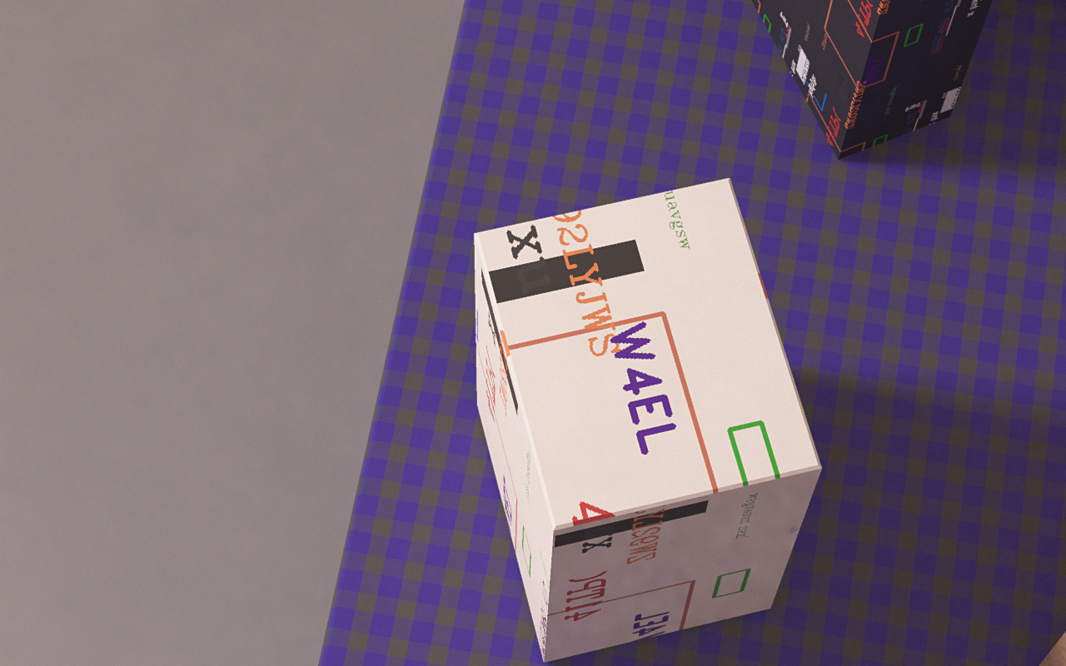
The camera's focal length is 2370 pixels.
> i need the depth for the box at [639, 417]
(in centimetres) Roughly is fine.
The box at [639, 417] lies at roughly 56 centimetres from the camera.
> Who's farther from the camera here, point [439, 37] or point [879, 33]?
Of point [439, 37] and point [879, 33], the one with the larger depth is point [439, 37].
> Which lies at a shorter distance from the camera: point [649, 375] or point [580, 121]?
Measured from the camera, the closer of point [649, 375] and point [580, 121] is point [649, 375].
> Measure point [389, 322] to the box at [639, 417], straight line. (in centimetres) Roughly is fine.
The 3D distance between point [389, 322] and the box at [639, 417] comes to 105 centimetres.
